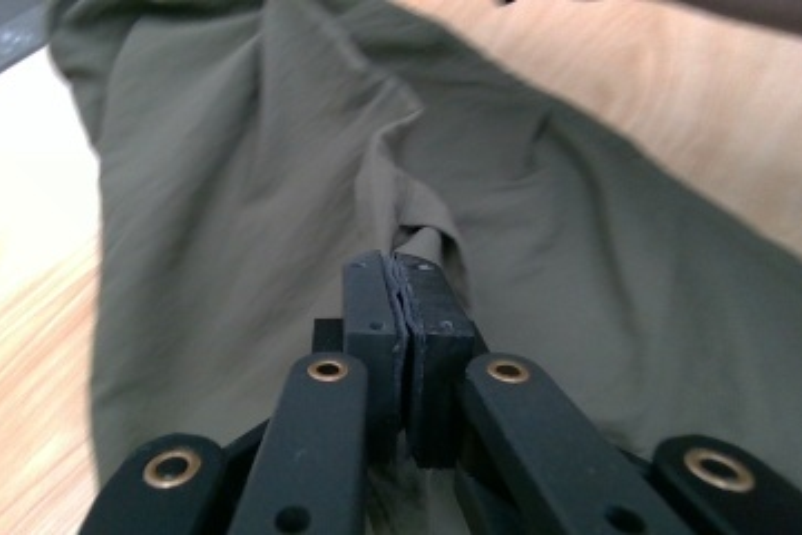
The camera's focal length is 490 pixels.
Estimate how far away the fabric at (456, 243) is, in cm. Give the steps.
Physical size: about 36.2 cm
Endpoints: (103, 236), (780, 251)
Size in pixels = sqrt((780 - 103)^2 + (251 - 236)^2) = 677 px
Depth = focal length * physical size / size in pixels = 490 * 36.2 / 677 = 26.2 cm
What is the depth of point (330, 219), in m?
0.26
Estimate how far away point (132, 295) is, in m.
0.24
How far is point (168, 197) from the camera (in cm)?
25.9
